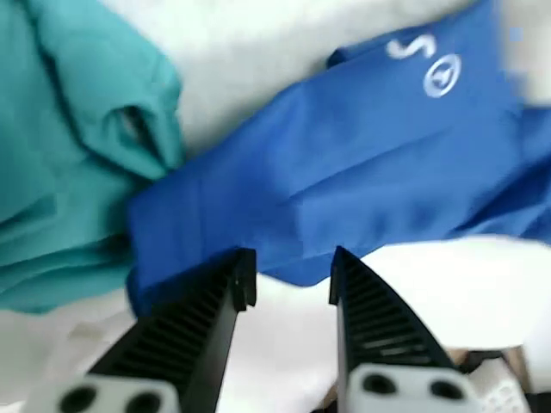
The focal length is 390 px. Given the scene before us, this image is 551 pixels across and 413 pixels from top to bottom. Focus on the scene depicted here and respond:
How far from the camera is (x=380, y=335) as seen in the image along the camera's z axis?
0.089 meters

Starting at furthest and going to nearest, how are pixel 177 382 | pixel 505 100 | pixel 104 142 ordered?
pixel 505 100, pixel 104 142, pixel 177 382

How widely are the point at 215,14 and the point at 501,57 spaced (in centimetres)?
10.2

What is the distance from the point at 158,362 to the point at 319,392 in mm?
167

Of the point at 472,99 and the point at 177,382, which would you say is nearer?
the point at 177,382

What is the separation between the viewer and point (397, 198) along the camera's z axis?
0.160 metres

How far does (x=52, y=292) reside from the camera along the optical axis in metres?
0.145

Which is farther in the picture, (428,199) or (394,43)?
(428,199)

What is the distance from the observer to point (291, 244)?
155 mm

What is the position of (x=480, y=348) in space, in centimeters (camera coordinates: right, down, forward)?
(11.3, 7.8, 21.3)

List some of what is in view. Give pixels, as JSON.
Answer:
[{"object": "bunched teal shirt", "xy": [69, 155]}]

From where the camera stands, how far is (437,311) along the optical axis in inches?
7.86

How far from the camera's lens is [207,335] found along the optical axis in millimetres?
93

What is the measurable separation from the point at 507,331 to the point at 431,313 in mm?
48

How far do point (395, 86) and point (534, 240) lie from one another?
99mm

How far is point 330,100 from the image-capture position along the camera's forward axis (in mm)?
134

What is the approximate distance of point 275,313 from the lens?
0.193 metres

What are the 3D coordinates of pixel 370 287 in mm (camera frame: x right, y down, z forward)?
(27, 23, 109)
